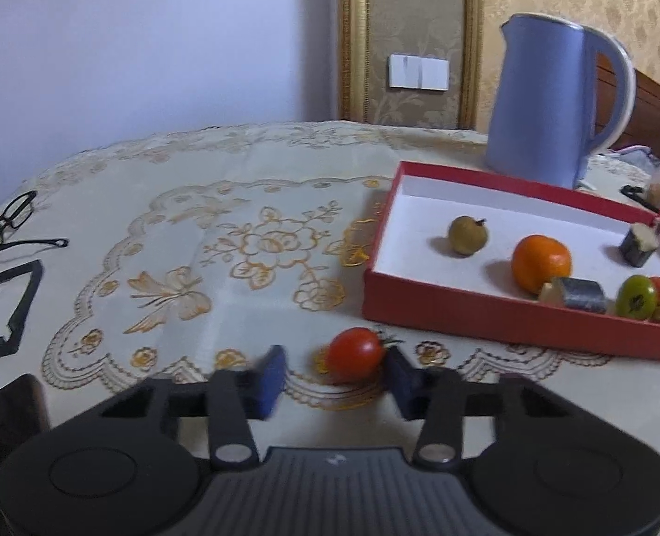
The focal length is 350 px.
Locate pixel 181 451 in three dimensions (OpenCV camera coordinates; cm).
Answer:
(-3.0, 3.7, 5.8)

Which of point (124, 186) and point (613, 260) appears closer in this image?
point (613, 260)

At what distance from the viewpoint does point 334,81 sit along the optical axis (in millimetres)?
820

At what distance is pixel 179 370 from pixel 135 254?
138 millimetres

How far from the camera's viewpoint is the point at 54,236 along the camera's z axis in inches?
11.39

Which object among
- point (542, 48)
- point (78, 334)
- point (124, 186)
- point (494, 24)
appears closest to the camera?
point (78, 334)

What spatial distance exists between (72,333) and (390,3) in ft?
3.05

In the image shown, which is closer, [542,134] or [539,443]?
[539,443]

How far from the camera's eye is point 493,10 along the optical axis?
2.461 ft

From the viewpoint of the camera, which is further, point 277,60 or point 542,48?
point 277,60

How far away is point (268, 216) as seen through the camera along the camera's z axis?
0.994 ft

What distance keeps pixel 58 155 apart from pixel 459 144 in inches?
41.33

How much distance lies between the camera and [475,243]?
0.24m

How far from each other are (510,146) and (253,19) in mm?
730

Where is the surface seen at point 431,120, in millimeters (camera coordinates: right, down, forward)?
(284, -416, 885)

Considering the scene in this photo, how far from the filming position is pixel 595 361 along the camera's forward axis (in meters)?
0.16

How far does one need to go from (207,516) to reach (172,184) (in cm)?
40.1

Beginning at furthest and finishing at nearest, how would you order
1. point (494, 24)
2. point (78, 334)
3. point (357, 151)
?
point (494, 24) → point (357, 151) → point (78, 334)

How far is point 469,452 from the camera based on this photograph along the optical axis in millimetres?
121

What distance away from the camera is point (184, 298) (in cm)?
21.0

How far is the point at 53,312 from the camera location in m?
0.20

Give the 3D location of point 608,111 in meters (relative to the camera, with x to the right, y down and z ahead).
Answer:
(1.056, -0.599, 0.897)

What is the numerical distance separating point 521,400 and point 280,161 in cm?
40.5
